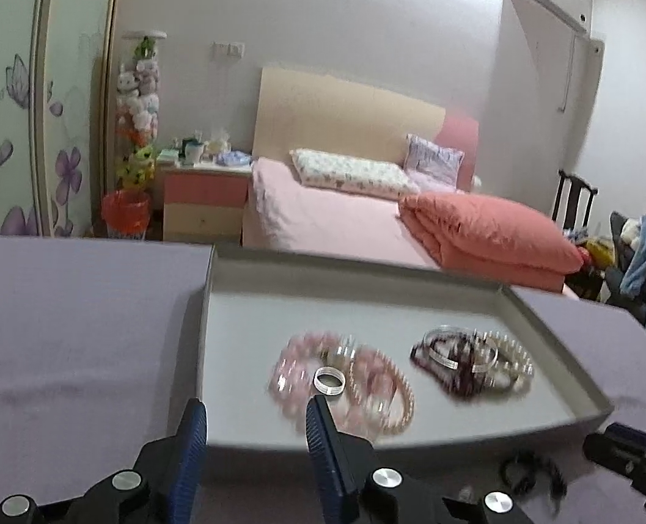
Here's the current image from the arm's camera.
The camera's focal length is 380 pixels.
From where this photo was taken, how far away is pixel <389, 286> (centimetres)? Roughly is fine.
It's about 36 centimetres away.

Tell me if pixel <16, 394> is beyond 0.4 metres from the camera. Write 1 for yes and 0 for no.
0

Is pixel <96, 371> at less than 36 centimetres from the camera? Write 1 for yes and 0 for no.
1

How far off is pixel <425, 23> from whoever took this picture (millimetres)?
About 2004 millimetres from the camera.

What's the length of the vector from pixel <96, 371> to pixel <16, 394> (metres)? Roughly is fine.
Looks like 0.06 metres.

